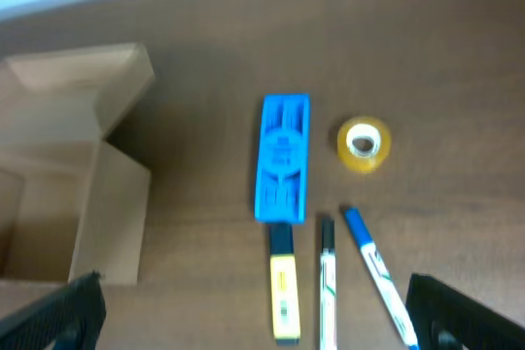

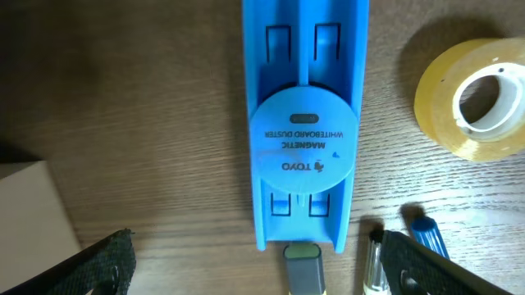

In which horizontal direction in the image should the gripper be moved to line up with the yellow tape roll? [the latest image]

right

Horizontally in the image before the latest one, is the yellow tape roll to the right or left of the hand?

right

